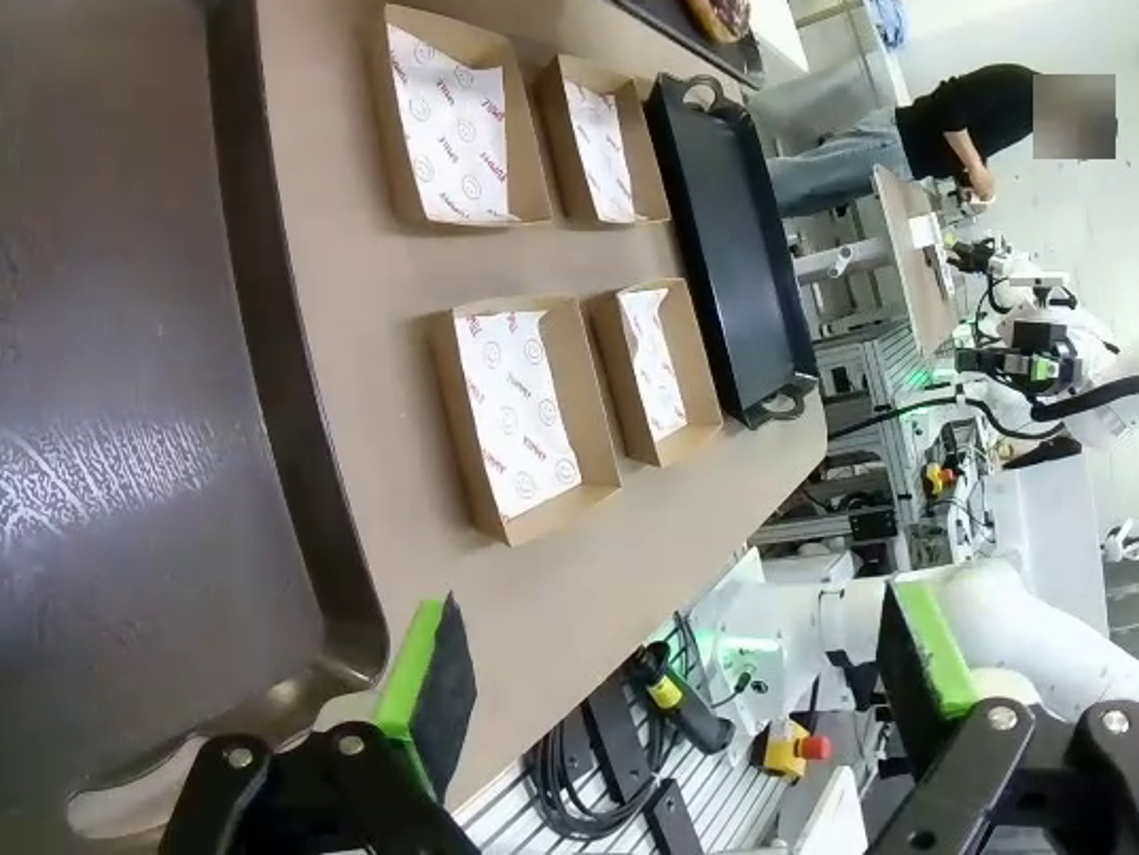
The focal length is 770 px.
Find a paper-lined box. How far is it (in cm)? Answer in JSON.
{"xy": [681, 431], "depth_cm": 68.1}
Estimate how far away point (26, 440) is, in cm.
22.1
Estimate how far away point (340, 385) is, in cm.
37.8
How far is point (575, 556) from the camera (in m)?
0.522
